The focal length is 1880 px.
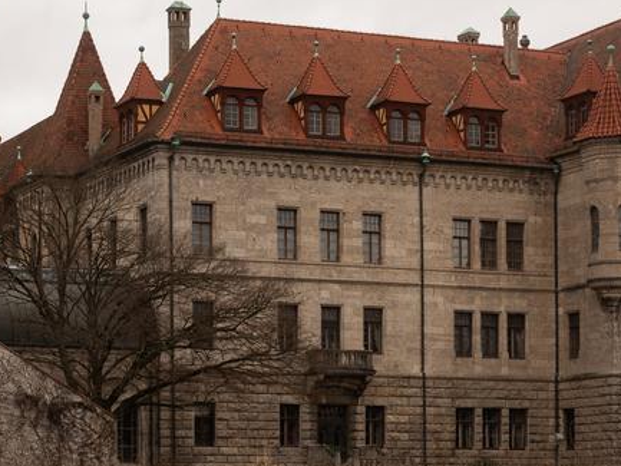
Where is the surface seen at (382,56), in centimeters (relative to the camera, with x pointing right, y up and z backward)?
(255, 628, -6696)

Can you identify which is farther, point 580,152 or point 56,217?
point 580,152

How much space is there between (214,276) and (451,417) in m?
13.6

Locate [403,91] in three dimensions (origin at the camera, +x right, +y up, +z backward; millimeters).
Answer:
(3150, 4805, -63672)

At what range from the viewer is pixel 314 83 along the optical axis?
6206cm

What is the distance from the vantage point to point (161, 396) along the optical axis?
58.1 meters

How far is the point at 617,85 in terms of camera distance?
207 feet

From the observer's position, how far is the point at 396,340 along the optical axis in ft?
205

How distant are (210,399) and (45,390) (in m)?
22.9

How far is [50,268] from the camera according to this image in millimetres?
59222

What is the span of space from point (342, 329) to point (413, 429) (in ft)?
13.5

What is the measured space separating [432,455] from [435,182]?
30.1 ft

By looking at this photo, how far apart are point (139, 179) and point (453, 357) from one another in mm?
12181

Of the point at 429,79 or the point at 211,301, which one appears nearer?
the point at 211,301

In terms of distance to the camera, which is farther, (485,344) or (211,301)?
(485,344)

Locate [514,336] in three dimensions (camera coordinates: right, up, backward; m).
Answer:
(6.97, -3.54, -64.91)

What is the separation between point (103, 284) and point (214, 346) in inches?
142

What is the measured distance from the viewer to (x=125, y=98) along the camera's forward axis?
2454 inches

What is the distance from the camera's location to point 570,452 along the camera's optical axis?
63.8 metres

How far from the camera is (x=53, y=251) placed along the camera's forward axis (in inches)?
2059

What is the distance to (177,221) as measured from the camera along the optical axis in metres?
59.3
